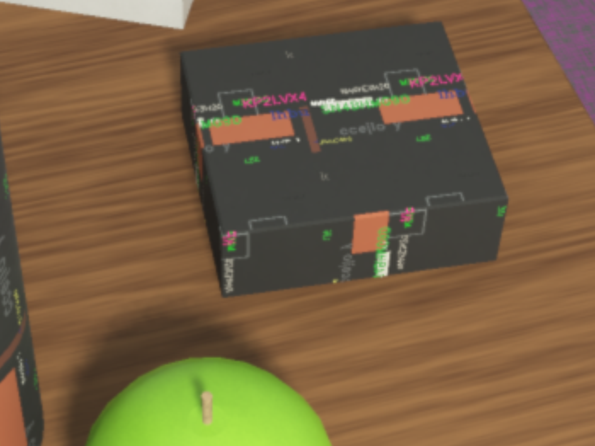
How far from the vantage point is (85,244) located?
50.5cm

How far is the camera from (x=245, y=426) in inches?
15.41

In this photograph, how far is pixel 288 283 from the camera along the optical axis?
493mm

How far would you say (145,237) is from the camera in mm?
508

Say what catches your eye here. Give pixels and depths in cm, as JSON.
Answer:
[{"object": "box", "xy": [339, 159], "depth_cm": 49.1}]

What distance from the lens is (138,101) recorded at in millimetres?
547

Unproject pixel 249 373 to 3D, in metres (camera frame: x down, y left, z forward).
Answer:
(0.037, 0.012, 0.407)

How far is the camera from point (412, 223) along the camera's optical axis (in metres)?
0.484

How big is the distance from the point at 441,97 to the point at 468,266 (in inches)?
2.07

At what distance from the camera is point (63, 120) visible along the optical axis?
1.772ft

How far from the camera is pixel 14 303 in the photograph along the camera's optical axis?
1.310 ft

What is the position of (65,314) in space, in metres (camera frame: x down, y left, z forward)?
(0.027, 0.069, 0.487)
